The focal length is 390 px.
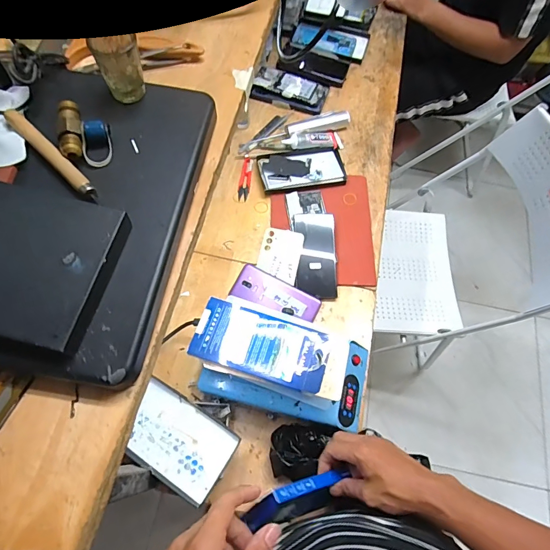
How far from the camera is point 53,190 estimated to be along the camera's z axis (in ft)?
0.927

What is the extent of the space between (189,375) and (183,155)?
0.440m

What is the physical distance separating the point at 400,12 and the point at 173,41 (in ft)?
2.741

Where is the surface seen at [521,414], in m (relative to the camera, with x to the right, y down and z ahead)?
(0.830, 0.469, 1.305)

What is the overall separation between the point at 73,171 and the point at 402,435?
131.7 cm

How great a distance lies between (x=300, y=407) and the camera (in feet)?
1.836

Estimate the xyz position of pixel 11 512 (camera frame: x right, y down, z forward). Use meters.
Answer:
(-0.154, 0.139, 0.227)

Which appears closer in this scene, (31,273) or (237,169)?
(31,273)

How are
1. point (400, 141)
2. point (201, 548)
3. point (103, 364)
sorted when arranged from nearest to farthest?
1. point (103, 364)
2. point (201, 548)
3. point (400, 141)

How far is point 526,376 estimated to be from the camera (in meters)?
1.351

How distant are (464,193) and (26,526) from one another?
67.60 inches

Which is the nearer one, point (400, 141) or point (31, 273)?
point (31, 273)

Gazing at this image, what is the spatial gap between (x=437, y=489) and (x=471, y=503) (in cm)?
3.4

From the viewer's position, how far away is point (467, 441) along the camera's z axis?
128.7 cm

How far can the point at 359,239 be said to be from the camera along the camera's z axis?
752 mm

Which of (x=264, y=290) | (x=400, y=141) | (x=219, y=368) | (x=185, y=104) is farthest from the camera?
(x=400, y=141)

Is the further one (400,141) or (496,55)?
(400,141)

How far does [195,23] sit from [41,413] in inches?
15.33

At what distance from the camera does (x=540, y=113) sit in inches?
30.59

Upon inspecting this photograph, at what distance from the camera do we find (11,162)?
0.958ft

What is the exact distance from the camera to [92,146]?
299mm

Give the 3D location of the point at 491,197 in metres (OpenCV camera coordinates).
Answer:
(0.868, -0.309, 1.558)

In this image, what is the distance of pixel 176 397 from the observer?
0.582 meters
